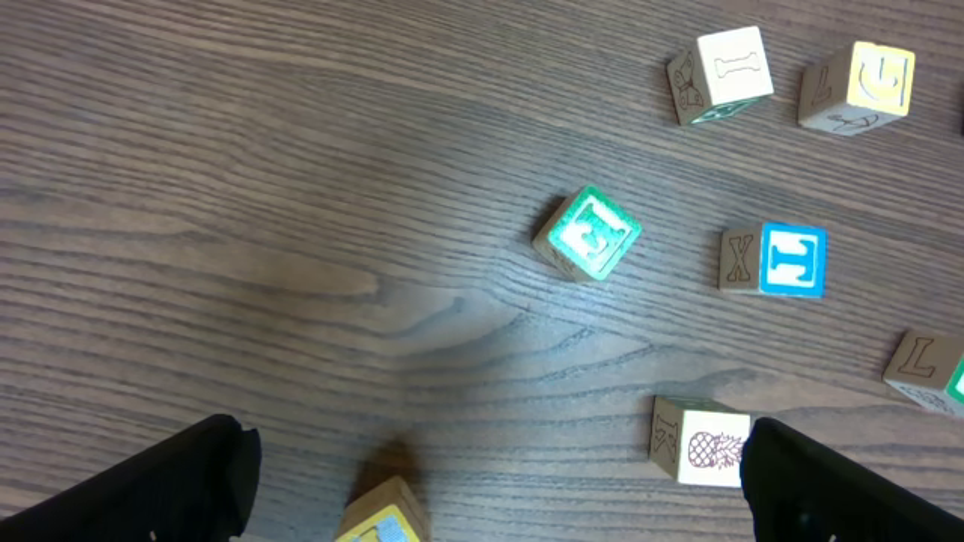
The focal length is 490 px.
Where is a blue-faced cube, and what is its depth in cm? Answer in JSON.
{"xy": [784, 259], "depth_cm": 21.0}
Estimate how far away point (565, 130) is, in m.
0.23
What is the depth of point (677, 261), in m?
0.24
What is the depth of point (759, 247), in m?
0.21
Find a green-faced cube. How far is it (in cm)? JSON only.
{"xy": [591, 235], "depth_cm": 20.1}
